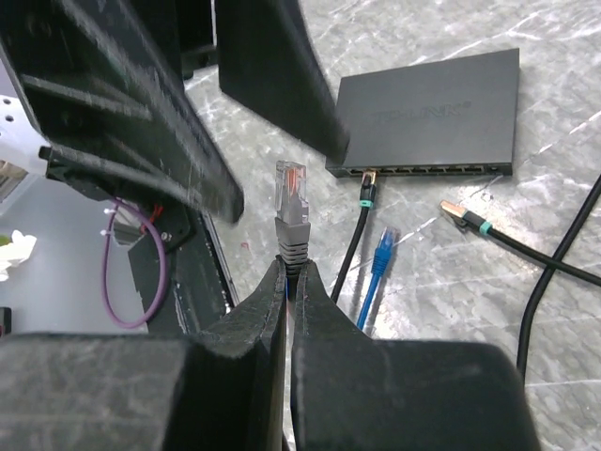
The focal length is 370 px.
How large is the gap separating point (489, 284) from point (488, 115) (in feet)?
0.433

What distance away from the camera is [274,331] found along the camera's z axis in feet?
0.261

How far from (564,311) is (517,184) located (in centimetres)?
9.9

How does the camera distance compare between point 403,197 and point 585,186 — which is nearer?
point 585,186

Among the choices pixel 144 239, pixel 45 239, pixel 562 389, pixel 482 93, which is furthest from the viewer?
pixel 45 239

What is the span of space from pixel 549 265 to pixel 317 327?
0.786 ft

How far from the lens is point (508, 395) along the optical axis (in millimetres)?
31

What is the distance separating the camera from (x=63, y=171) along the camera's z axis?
1.221ft

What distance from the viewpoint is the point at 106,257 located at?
519 millimetres

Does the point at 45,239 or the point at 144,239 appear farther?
the point at 45,239

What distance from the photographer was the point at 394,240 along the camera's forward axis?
0.325 metres

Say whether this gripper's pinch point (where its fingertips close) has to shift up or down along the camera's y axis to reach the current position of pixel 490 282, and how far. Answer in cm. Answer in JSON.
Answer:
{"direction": "down", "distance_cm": 2.6}

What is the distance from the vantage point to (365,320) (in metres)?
0.318

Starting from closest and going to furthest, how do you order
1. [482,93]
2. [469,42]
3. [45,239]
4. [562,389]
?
[562,389] → [482,93] → [469,42] → [45,239]

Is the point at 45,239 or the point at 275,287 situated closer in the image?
the point at 275,287

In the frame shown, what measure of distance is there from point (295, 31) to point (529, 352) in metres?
0.256

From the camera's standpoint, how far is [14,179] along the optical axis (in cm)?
74.9

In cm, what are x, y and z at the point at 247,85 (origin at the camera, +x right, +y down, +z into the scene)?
(-2.5, -5.8, 15.5)

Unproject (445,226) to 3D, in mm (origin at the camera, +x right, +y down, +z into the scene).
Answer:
(115, 3, 307)

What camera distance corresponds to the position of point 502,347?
0.263m

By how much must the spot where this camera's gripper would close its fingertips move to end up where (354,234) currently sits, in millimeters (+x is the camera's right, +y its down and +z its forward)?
(47, -9, 181)

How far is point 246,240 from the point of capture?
40.9 centimetres

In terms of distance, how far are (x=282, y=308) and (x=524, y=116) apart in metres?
0.295

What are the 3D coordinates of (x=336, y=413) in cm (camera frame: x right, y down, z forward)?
(0.2, 1.5, 3.0)

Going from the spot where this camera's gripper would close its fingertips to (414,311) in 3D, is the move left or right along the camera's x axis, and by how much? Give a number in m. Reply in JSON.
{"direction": "right", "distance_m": 0.093}

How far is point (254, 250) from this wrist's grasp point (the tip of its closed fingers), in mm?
256

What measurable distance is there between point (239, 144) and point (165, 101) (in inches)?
14.47
